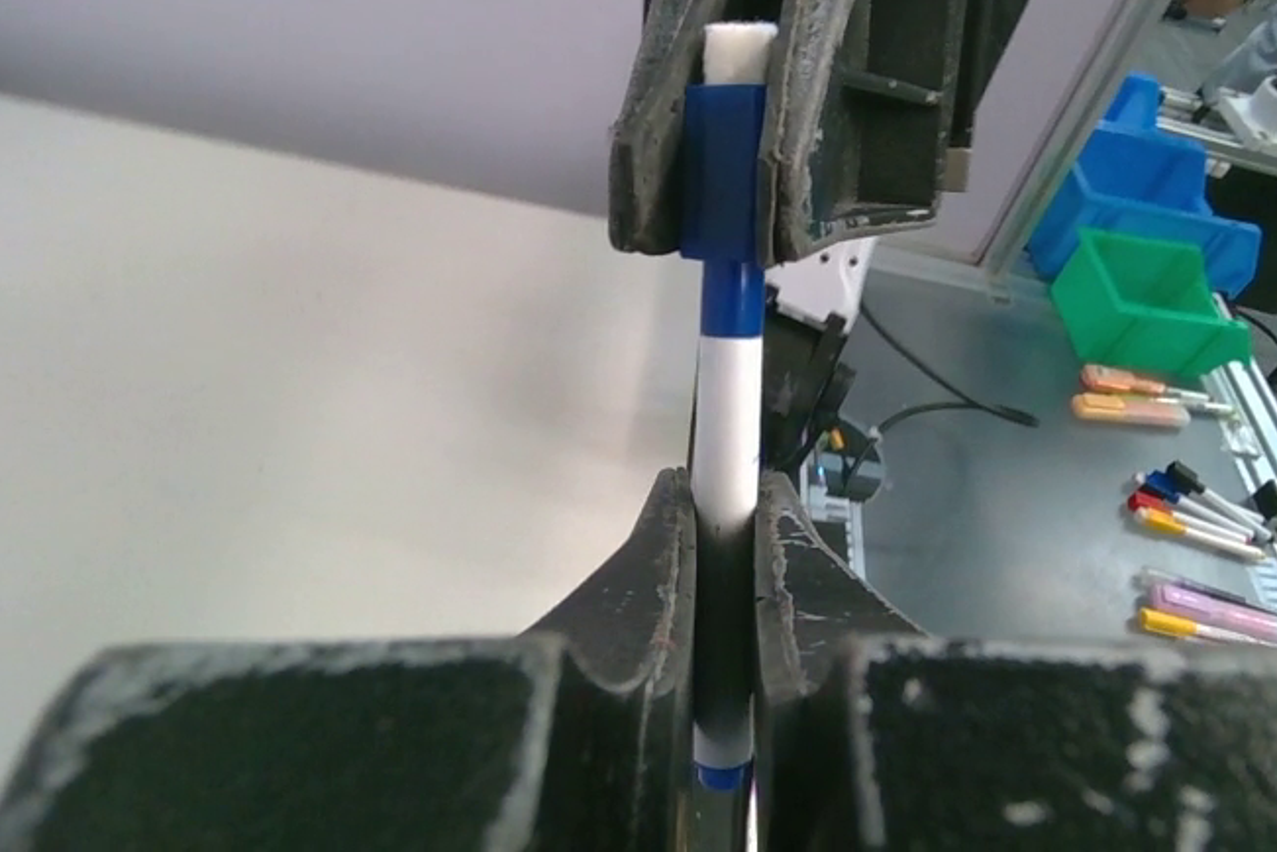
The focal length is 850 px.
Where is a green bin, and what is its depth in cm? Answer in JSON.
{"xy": [1146, 322], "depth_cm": 77.3}
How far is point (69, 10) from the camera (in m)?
0.73
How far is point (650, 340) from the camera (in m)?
0.71
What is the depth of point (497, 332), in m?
0.68
